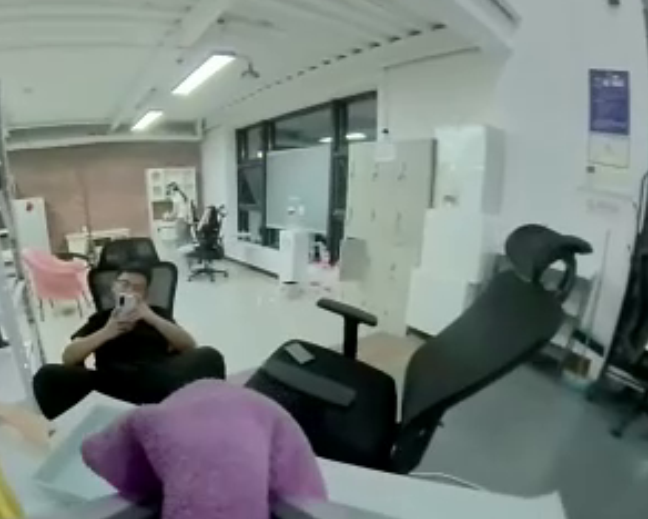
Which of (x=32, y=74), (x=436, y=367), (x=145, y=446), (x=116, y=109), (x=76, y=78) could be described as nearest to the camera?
(x=145, y=446)

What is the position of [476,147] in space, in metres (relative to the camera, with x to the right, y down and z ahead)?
(1.173, -0.861, 2.631)

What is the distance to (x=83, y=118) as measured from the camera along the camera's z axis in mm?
4406

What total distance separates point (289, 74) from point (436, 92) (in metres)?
1.996

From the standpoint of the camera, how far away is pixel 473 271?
102.29 inches

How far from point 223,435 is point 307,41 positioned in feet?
12.900

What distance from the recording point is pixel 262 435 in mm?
86

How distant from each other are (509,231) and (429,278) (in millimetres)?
760

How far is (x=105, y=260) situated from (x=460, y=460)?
2.121 metres

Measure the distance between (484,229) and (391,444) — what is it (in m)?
2.057

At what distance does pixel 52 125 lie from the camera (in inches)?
163.97

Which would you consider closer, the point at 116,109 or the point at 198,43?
the point at 198,43

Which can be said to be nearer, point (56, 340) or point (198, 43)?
point (56, 340)

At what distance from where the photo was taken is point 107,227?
4728mm

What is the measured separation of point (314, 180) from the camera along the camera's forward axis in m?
4.796

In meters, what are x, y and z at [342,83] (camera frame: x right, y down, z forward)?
(0.296, -2.069, 3.975)

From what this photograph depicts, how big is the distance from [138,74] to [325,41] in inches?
83.11

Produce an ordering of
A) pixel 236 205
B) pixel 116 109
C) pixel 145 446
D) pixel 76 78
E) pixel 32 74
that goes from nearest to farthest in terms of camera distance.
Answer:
pixel 145 446 → pixel 32 74 → pixel 76 78 → pixel 116 109 → pixel 236 205

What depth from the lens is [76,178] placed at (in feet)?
14.606

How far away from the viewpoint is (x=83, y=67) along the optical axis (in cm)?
282.8

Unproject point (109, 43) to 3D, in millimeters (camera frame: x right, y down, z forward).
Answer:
(-1789, -2139, 2531)

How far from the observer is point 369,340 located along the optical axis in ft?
9.809

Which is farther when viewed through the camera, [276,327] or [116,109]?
[116,109]
